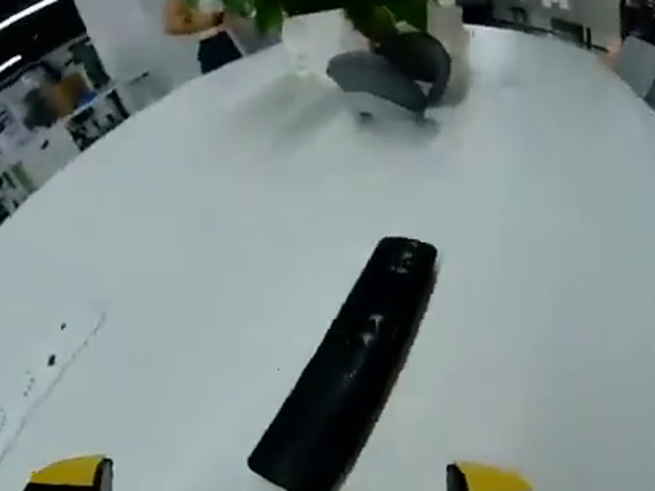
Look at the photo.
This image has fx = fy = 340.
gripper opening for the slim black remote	4 cm
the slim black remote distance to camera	15 cm
